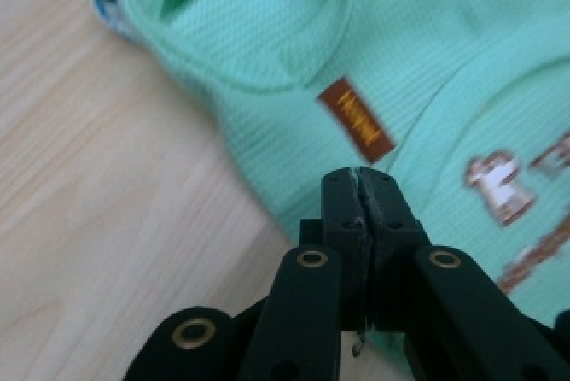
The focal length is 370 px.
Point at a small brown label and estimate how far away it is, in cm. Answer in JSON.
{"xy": [355, 130], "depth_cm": 10.4}
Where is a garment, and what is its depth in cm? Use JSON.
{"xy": [507, 81], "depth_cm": 11.6}
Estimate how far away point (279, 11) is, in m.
0.113
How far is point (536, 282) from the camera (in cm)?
9.6
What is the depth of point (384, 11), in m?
0.113
